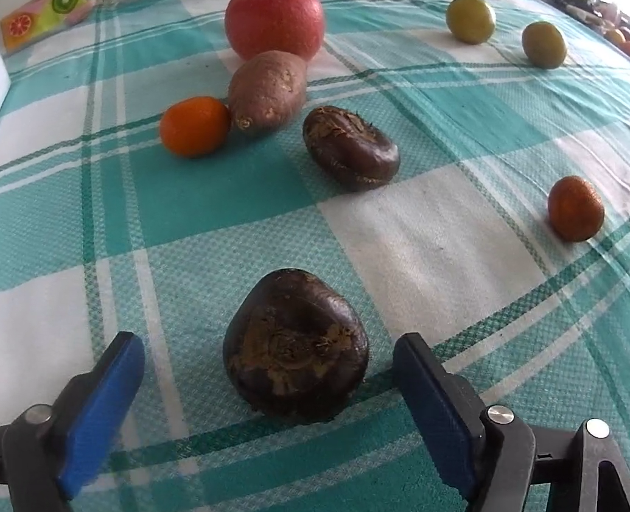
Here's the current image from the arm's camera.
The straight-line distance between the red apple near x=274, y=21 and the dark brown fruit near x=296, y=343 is 8 inches.
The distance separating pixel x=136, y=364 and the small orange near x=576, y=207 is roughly 7 inches.
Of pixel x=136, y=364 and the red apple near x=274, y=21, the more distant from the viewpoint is the red apple near x=274, y=21.
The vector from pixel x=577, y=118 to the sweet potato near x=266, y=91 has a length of 10 inches.
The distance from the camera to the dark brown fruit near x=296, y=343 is 4 inches.
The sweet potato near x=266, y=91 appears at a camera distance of 6 inches.
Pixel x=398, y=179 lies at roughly 7 inches from the camera.
